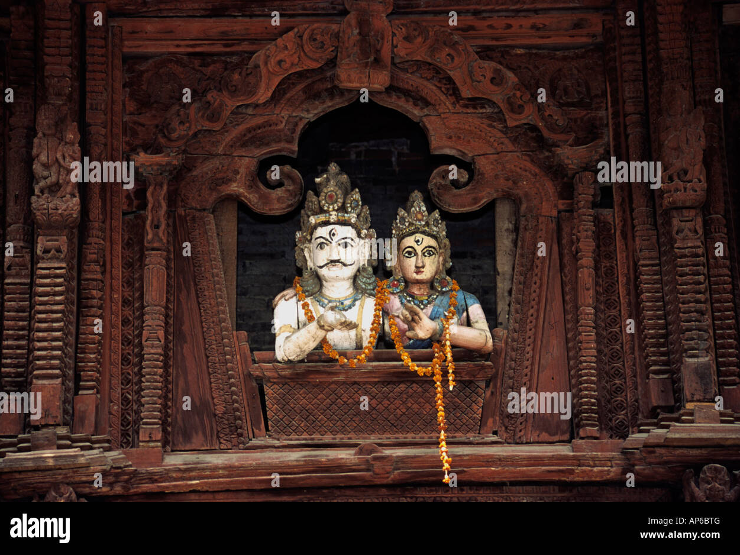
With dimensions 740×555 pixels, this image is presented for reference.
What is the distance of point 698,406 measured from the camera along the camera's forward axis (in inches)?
271

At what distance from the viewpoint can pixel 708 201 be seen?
733 centimetres

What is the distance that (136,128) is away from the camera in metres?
7.66

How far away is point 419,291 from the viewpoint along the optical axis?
7665mm

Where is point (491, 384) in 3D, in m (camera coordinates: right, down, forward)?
(0.75, 0.66, 7.51)

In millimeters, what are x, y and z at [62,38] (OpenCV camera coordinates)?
(-1891, -1471, 7465)

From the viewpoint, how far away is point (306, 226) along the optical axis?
7.70m

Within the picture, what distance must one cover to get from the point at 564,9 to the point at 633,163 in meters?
1.12

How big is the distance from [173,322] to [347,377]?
115cm

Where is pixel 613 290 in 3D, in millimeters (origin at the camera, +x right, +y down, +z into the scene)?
(1504, 79, 7510)

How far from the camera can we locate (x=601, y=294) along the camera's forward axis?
7.51 m

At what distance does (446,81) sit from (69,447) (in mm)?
3226

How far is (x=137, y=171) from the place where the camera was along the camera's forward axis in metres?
7.63

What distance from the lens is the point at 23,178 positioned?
740 cm

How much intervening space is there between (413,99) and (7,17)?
2617mm

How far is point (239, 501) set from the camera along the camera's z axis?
23.3 ft

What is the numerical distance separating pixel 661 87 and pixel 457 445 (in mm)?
2508

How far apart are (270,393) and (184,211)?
1289 mm
